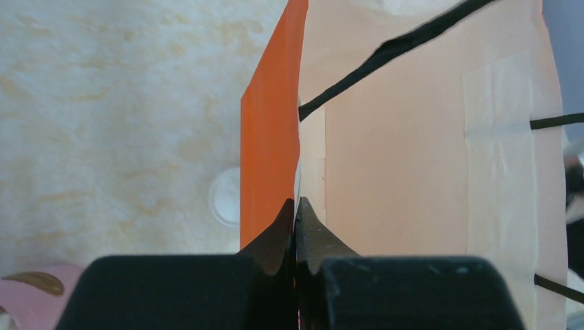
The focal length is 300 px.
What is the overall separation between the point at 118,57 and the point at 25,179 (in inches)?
8.55

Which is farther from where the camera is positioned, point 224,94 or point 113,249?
point 224,94

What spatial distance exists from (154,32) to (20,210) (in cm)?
32.0

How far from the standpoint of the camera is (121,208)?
0.426 metres

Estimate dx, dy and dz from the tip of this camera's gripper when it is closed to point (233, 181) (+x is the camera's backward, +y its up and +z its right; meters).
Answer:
(-0.295, -0.005, -0.094)

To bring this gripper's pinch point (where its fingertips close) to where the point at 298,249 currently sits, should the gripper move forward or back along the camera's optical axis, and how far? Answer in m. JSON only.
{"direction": "back", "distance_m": 0.064}

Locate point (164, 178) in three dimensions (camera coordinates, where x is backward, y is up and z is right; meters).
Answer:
(-0.446, -0.020, -0.198)

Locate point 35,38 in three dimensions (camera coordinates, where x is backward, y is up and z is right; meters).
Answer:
(-0.434, 0.186, -0.385)

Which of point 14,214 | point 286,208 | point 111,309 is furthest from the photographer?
point 14,214

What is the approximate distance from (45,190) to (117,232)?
11.1 cm

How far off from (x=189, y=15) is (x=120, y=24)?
0.108 m

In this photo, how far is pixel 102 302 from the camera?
0.031 meters

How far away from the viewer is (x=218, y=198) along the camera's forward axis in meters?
0.436

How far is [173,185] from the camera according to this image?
1.466 ft

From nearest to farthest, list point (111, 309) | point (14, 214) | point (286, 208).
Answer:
1. point (111, 309)
2. point (286, 208)
3. point (14, 214)

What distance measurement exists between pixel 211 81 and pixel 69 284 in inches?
13.22

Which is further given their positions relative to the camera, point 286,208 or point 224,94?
point 224,94

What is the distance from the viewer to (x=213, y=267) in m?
0.033

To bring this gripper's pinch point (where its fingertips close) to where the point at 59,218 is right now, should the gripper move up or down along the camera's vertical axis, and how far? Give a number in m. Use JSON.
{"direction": "down", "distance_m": 0.054}

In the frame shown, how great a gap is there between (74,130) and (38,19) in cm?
17.9

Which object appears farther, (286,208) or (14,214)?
(14,214)

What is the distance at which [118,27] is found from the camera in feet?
1.522

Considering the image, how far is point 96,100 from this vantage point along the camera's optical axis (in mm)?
440

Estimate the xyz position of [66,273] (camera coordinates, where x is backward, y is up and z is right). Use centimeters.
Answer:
(-36.1, -13.4, -28.3)

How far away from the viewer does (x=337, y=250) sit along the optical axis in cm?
8.3

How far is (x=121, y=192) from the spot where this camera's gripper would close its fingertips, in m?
0.379

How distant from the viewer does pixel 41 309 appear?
0.289 metres
